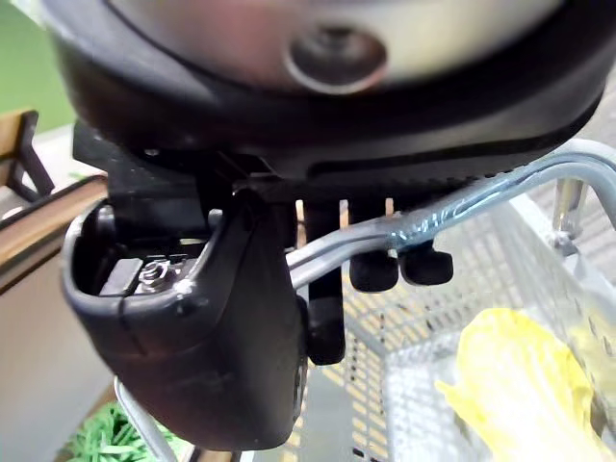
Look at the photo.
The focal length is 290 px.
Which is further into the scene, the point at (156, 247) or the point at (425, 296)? the point at (425, 296)
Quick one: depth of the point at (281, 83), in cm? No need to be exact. 5 cm
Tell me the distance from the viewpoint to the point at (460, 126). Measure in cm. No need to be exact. 5 cm
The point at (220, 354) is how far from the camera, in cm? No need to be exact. 5 cm
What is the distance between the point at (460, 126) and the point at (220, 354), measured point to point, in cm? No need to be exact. 6 cm
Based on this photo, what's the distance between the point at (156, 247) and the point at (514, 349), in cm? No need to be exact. 30 cm
